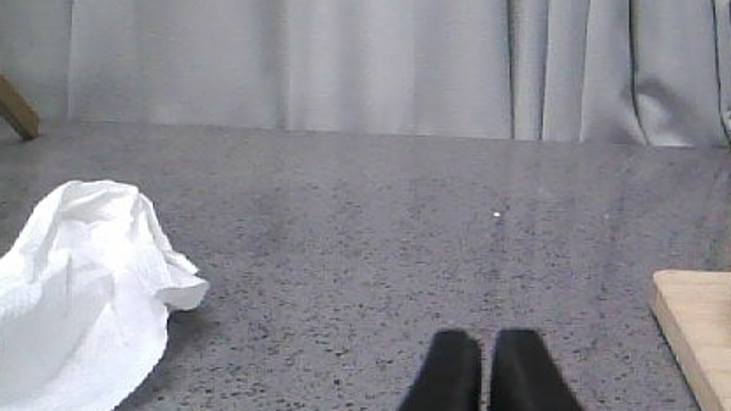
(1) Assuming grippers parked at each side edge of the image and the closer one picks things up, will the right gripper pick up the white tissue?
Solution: no
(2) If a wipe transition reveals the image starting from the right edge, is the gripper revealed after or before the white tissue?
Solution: before
